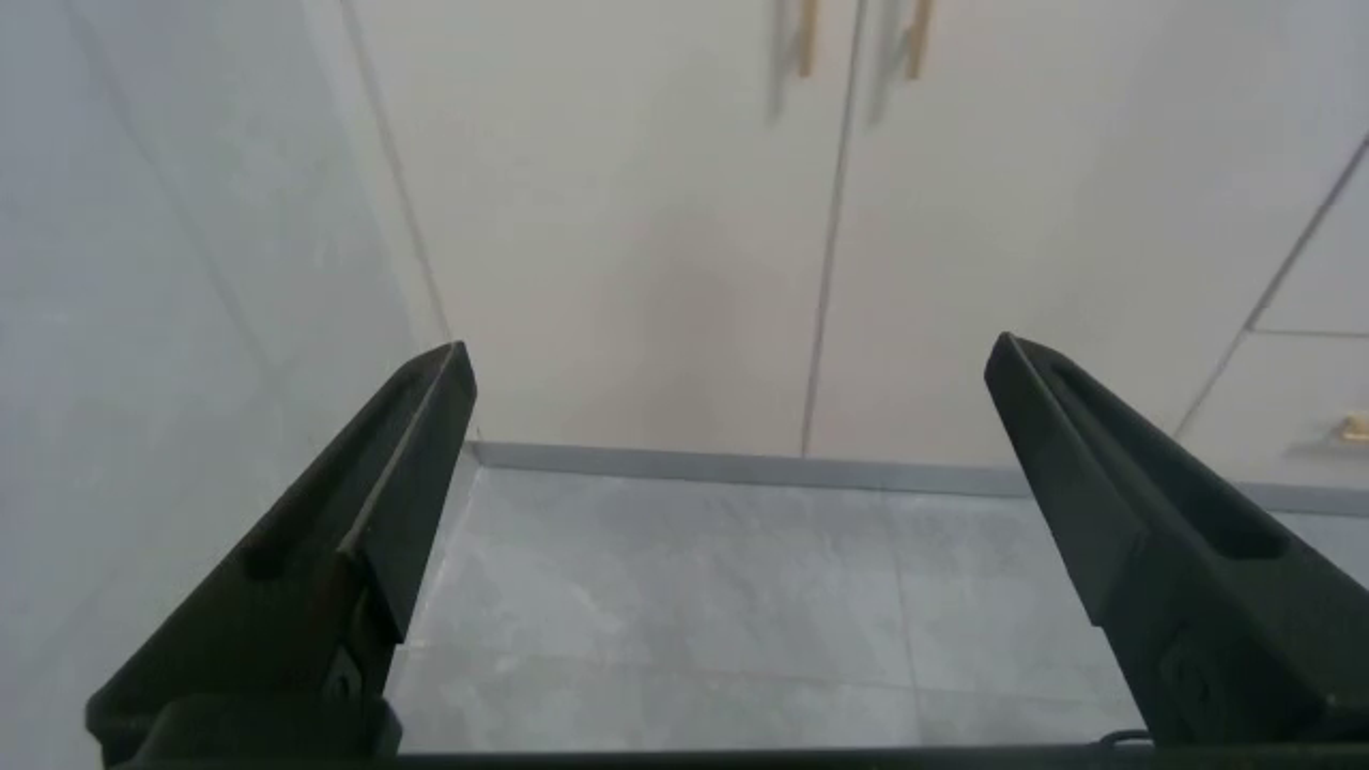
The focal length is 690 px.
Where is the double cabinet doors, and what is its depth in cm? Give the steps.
Position in the image: (858, 236)
Edges: (420, 233), (1297, 233)
Apparent span = 1297 − 420 = 877 px
Real span ≈ 81.2 cm
Distance from the camera = focal length × real span ÷ apparent span = 690 × 81.2 ÷ 877 = 63.9 cm
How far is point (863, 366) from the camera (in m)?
0.736
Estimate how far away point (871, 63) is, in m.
0.535
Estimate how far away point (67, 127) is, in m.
0.366
